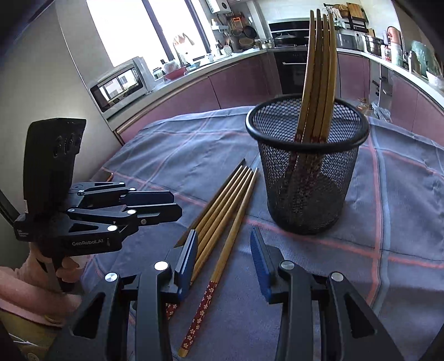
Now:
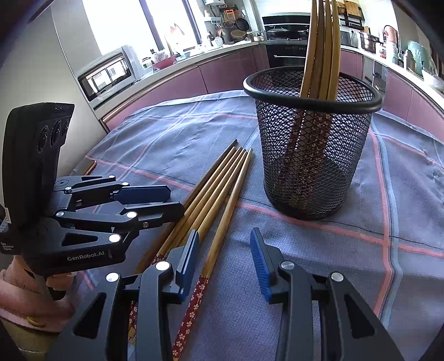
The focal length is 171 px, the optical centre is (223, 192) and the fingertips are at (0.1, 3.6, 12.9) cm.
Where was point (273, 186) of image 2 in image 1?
[275, 204]
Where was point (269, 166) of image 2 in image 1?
[271, 188]
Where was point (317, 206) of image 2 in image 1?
[313, 222]
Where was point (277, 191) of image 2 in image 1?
[278, 209]
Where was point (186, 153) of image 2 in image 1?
[199, 171]
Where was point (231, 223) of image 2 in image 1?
[237, 237]
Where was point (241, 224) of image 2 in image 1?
[246, 238]
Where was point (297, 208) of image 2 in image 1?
[295, 224]
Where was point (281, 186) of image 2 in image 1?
[281, 205]
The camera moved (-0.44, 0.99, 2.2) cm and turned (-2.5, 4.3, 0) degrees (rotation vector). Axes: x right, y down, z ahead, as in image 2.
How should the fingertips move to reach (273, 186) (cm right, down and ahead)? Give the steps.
In image 1: (275, 204)
Lens distortion: small
Corrected for the turn = (275, 204) rotated by (2.5, -4.3, 0) degrees = (261, 196)
Disparity in x = 261 − 273 = -12 px
Pixels from centre = 261 − 223 = 38 px
Depth = (focal length × move right − pixels from centre × move ahead) ÷ disparity = (171 × (-0.44) − 38 × 2.2) ÷ (-12) = (-75.24 − 83.6) ÷ (-12) = -158.84 ÷ (-12) = 13.2 cm
Right of the camera = (x − centre x) × depth ÷ focal length = (273 − 223) × 13.2 ÷ 171 = 3.9 cm
Down from the camera = (y − centre y) × depth ÷ focal length = (186 − 192) × 13.2 ÷ 171 = -0.5 cm
Offset = (right, down, depth) − fingertips = (3.9, -0.5, 13.2) − (0.1, 3.6, 12.9) = (3.8, -4.1, 0.3) cm
Is that point where the fingertips would close? no
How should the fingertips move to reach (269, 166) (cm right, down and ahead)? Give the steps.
In image 1: (271, 188)
Lens distortion: too large to triangulate
Depth by eye ≈ 11.8 cm
Right of the camera ≈ 3.3 cm
Down from the camera ≈ -1.9 cm
Offset = (right, down, depth) − fingertips = (3.3, -1.9, 11.8) − (0.1, 3.6, 12.9) = (3.2, -5.5, -1.1) cm
Is that point where the fingertips would close? no
